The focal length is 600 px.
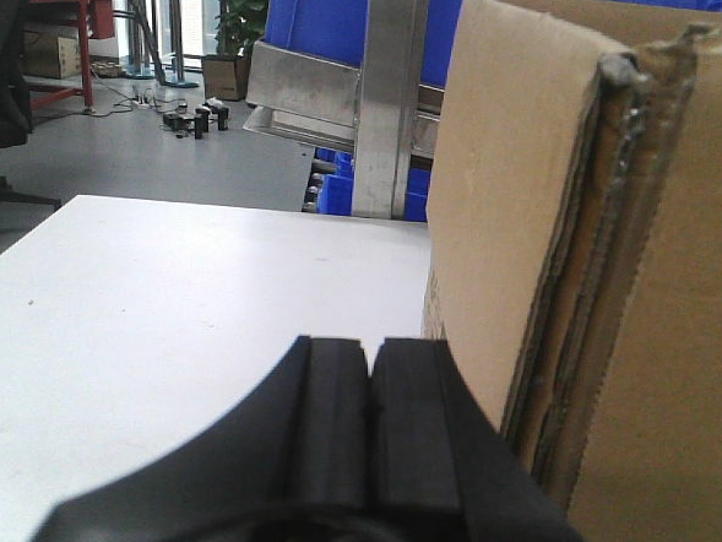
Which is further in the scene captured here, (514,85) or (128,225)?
(128,225)

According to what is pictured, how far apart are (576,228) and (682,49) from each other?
40mm

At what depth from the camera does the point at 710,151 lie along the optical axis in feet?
0.373

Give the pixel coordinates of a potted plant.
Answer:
(237, 26)

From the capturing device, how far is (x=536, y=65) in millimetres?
160

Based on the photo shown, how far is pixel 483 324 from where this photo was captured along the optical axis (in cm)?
19.0

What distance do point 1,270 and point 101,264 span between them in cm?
8.3

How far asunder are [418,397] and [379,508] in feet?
0.075

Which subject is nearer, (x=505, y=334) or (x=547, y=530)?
(x=547, y=530)

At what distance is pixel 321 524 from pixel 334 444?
0.012 metres

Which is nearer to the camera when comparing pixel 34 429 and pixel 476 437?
pixel 476 437

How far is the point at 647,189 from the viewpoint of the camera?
120 mm

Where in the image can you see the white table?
[163, 303]

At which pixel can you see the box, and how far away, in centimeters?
(566, 253), 13.4 centimeters

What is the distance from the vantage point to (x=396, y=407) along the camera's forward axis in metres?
0.088

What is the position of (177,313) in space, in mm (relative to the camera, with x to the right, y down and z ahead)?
(-152, 35, 505)

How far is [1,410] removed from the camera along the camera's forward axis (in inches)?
15.17

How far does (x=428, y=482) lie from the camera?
0.075 m

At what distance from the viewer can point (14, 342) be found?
45.1 centimetres

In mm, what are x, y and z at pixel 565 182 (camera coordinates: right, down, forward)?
(43, -19, 128)
